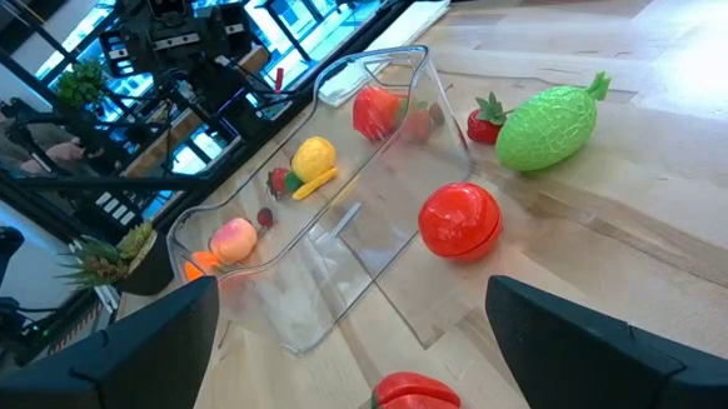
left/right + up/down from the gripper's centerline to the red strawberry near (487, 118)
A: right by 12.0 centimetres / up by 1.9 centimetres
B: left by 12.0 centimetres / up by 1.9 centimetres
Answer: A
left/right + up/down from the gripper's centerline to the green fruit
A: left by 13.3 centimetres / up by 2.2 centimetres
B: right by 13.3 centimetres / down by 2.2 centimetres
C: left by 13.3 centimetres / down by 2.2 centimetres
D: right by 13.3 centimetres / up by 2.2 centimetres
Answer: D
How much approach distance remains between the fingertips and the green fruit?
A: 17.2 centimetres
B: 36.0 centimetres
C: 8.2 centimetres
D: 75.2 centimetres
Answer: A
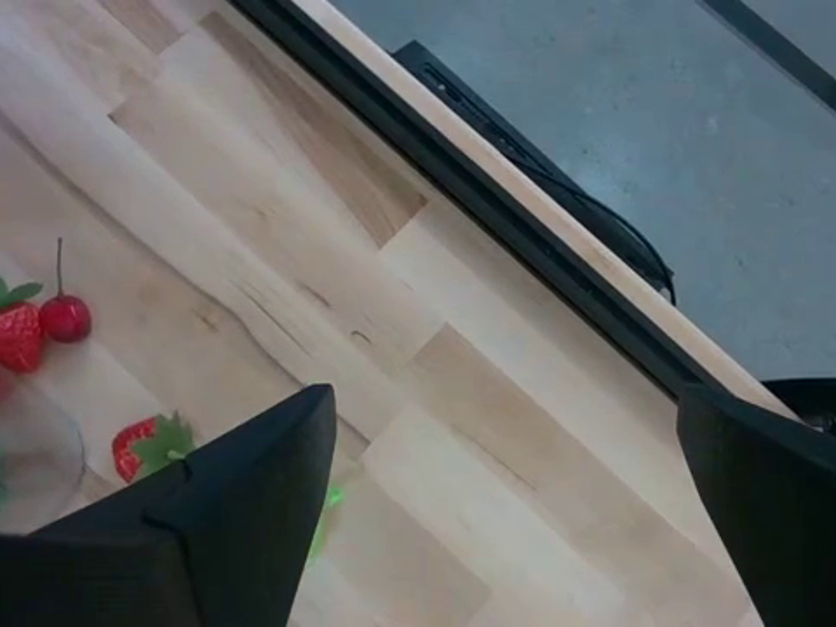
How much approach distance remains between the fingertips and the shiny red ball-shaped fruit near (63, 314)?
A: 16.1 centimetres
B: 33.2 centimetres
C: 7.8 centimetres
D: 68.4 centimetres
Answer: A
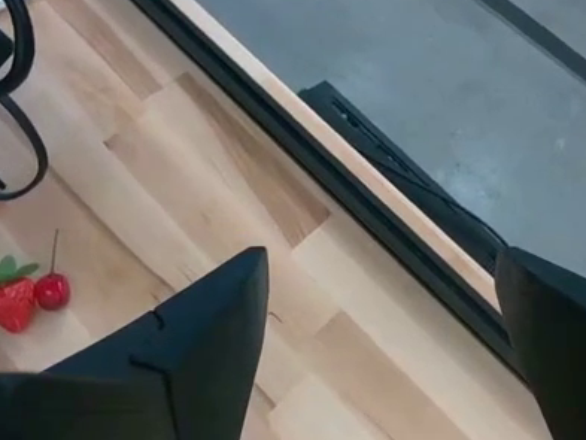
How much approach distance remains between the fingertips and the red strawberry near (5, 300)?
A: 15.6 centimetres
B: 4.0 centimetres
C: 7.9 centimetres
Answer: A
